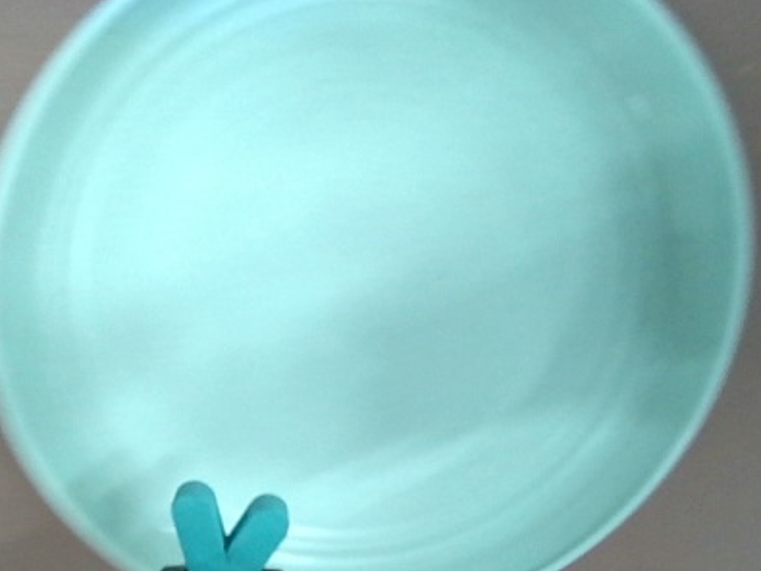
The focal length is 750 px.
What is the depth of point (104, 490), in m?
0.213
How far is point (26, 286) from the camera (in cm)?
19.1
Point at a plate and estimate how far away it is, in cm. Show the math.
Pixel: (367, 230)
Endpoints: (1, 144), (724, 370)
Apparent size = √((724 − 1)² + (370 − 144)²) = 757 px
Real size ≈ 19.6 cm
Distance = focal length × real size / apparent size = 750 × 19.6 / 757 = 19.4 cm
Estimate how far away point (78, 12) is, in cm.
18.6
